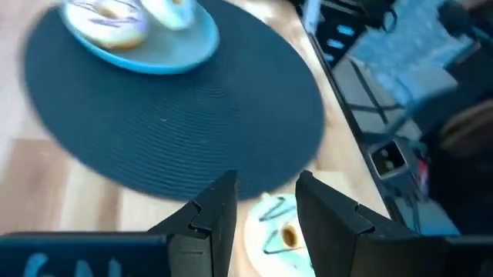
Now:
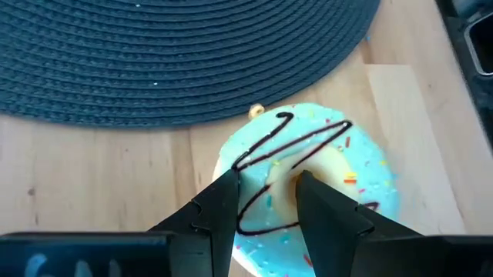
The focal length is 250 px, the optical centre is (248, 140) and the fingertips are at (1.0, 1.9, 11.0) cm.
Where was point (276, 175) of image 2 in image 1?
[279, 226]
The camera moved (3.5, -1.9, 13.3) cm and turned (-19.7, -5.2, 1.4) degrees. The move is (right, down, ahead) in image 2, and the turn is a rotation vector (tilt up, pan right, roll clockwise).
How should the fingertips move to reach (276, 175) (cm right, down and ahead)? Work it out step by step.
In image 1: (279, 226)
Lens distortion: small
Without the rotation = (279, 226) rotated by (19.7, 5.2, -1.4) degrees = (301, 136)
Disparity in y = 136 - 175 = -39 px
Pixels from centre = 136 - 140 = -4 px
Depth = (focal length * move down - pixels from centre * move ahead) / disparity = (250 * (-1.9) - (-4) * 13.3) / (-39) = (-475 - (-53.2)) / (-39) = -421.8 / (-39) = 10.8 cm
Right of the camera = (x - centre x) * depth / focal length = (276 - 248) * 10.8 / 250 = 1.2 cm
Down from the camera = (y - centre y) * depth / focal length = (175 - 140) * 10.8 / 250 = 1.5 cm
From the fingertips = (right, down, depth) - fingertips = (1.2, 1.5, 10.8) - (1.0, 1.9, 11.0) = (0.2, -0.4, -0.2) cm
Between the fingers? yes
